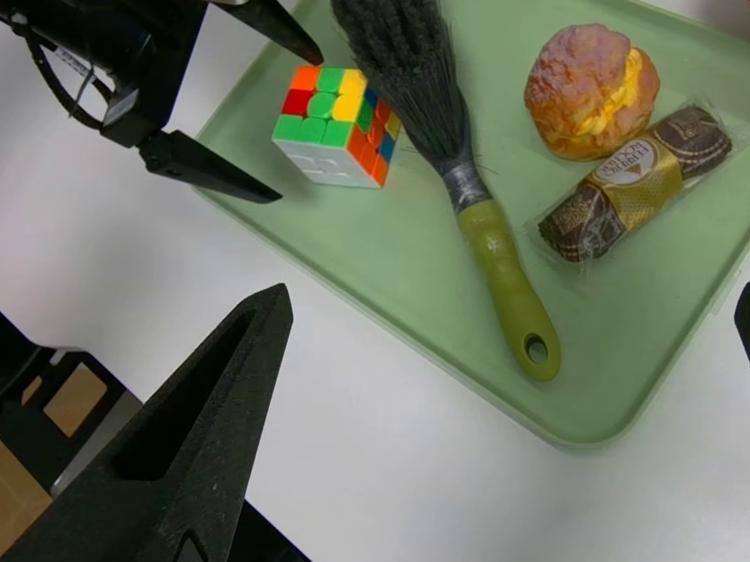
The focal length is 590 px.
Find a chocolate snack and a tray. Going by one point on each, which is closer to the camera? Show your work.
Chocolate snack: pixel (622, 194), depth ~ 32.3 cm
Tray: pixel (374, 239), depth ~ 39.3 cm
Depths: 32.3 < 39.3
Answer: chocolate snack
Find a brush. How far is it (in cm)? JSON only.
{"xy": [398, 37], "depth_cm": 33.3}
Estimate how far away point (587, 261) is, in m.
0.334
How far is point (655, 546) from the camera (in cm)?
30.4
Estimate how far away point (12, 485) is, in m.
1.328
